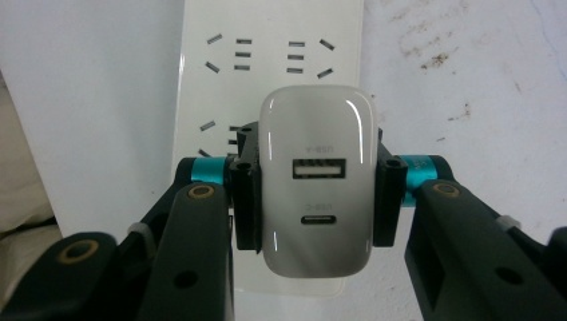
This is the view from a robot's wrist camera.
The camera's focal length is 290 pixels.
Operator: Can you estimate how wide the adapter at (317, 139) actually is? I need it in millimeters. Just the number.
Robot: 34
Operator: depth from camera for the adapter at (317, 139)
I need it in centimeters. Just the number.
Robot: 9
